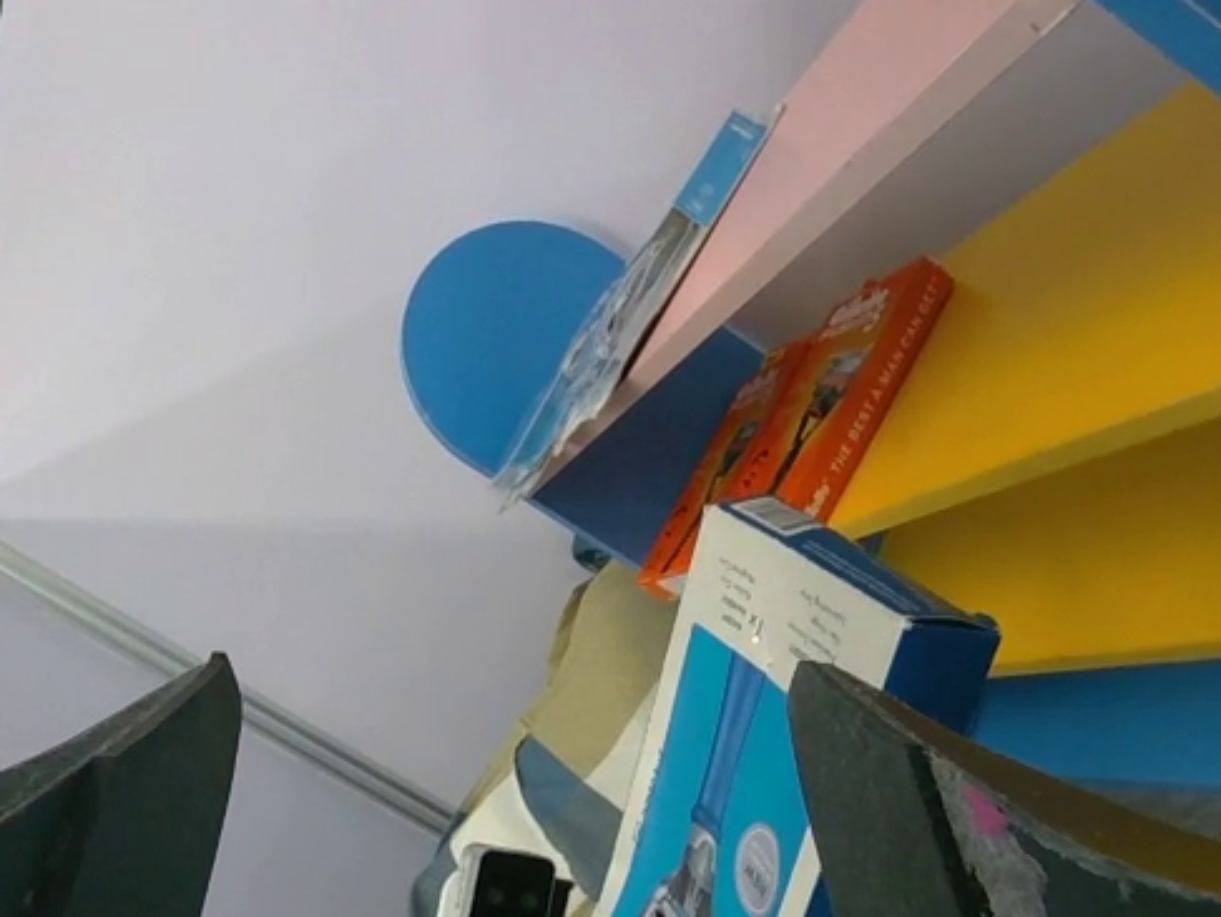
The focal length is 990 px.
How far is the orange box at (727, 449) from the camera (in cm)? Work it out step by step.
True size ≈ 19.5 cm
Opposite edges: (651, 589), (784, 346)
Size in pixels = sqrt((784 - 651)^2 + (589 - 346)^2) = 277 px
Depth = focal length * true size / size in pixels = 990 * 19.5 / 277 = 69.7 cm
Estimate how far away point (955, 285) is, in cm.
52.3
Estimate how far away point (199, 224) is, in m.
0.814
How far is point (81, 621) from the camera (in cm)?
109.9
